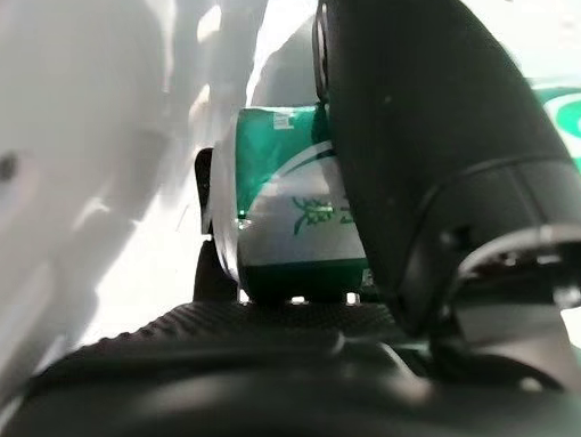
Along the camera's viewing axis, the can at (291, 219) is 78 millimetres out.
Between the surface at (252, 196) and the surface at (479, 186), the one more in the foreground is the surface at (479, 186).
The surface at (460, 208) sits 46 millimetres from the camera.
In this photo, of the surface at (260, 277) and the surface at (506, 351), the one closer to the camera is the surface at (506, 351).
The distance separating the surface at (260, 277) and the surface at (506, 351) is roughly 49 millimetres.
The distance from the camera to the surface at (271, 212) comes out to 78 millimetres.
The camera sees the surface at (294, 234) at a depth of 78 millimetres.
